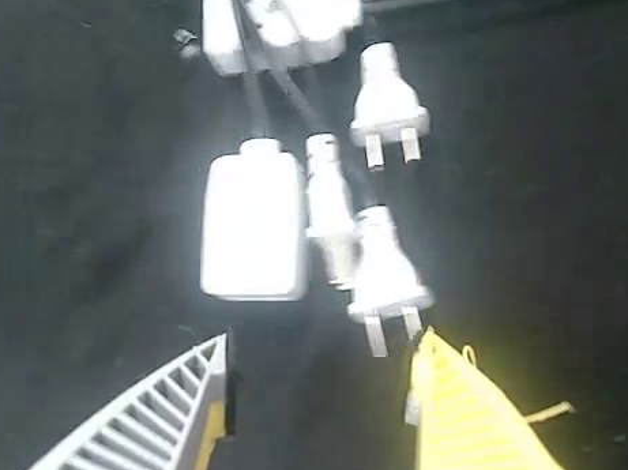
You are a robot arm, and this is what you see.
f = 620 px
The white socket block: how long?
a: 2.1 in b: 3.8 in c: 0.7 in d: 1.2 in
a
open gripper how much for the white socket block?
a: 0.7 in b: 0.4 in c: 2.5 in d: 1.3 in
d
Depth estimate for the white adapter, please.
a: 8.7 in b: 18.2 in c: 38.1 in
a
